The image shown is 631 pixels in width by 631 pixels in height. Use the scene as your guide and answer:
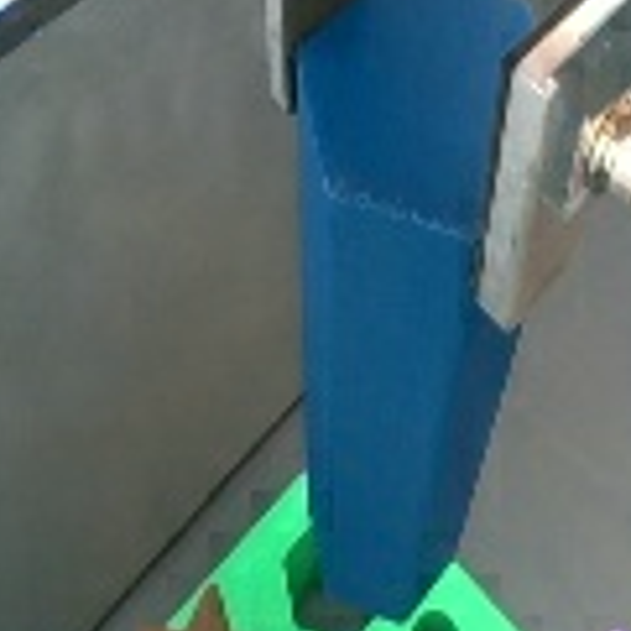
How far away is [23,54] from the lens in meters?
0.417

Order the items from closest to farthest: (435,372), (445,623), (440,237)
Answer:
(440,237)
(435,372)
(445,623)

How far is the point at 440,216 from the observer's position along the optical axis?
0.431ft

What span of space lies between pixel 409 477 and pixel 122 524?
0.293 m

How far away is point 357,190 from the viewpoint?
13.5 cm

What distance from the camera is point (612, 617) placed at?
1.391 feet

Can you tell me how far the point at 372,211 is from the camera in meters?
0.134

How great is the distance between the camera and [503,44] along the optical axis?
154 mm

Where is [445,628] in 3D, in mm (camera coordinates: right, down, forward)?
(63, 113, 387)

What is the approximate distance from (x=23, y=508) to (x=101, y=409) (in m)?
0.053

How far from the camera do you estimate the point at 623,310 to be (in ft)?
1.706

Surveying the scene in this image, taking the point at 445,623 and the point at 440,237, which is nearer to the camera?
the point at 440,237

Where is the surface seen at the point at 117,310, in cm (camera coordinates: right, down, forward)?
(-10.5, -0.2, 44.1)

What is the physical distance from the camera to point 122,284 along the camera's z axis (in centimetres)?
44.3

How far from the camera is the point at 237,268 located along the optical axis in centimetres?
47.7

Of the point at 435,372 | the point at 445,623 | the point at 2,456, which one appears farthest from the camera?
the point at 2,456

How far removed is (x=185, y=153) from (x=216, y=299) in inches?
2.51

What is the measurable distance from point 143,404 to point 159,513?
0.153ft

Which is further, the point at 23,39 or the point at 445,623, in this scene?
the point at 23,39

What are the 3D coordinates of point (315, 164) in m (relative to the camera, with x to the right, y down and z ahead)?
(0.000, -0.020, 0.143)

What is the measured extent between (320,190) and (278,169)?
0.353 meters

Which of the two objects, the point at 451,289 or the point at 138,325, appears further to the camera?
the point at 138,325

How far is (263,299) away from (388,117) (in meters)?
0.345
